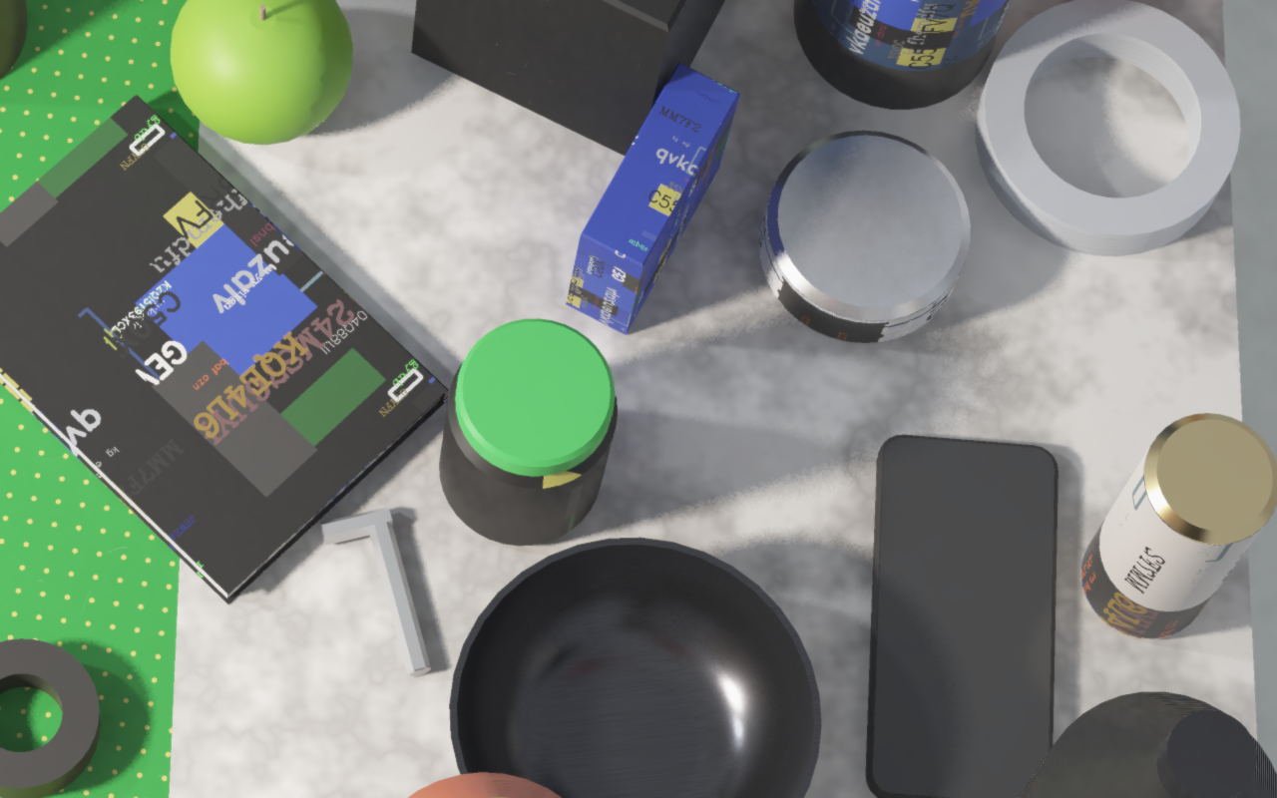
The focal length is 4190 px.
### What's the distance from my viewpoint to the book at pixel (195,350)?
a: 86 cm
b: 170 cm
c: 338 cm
b

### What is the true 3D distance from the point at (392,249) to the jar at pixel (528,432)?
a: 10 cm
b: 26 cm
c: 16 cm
c

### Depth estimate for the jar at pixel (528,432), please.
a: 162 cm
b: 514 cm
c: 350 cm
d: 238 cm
a

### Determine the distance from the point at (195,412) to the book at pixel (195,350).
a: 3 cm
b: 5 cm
a

